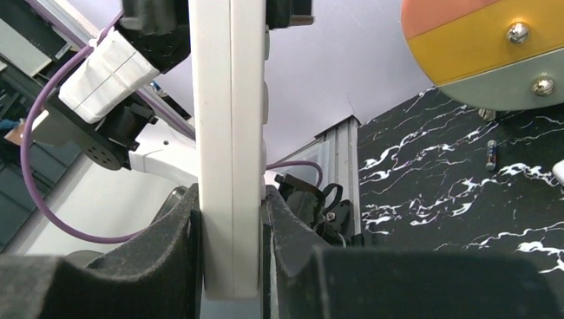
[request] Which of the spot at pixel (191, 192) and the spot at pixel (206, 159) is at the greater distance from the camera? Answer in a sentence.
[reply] The spot at pixel (191, 192) is more distant.
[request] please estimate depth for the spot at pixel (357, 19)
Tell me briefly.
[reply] About 64.0 centimetres.
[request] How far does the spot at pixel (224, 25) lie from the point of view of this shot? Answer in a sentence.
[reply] The spot at pixel (224, 25) sits about 9.3 centimetres away.
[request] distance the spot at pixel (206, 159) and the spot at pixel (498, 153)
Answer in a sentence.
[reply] I get 48.7 centimetres.
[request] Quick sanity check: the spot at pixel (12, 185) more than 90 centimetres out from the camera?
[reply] Yes.
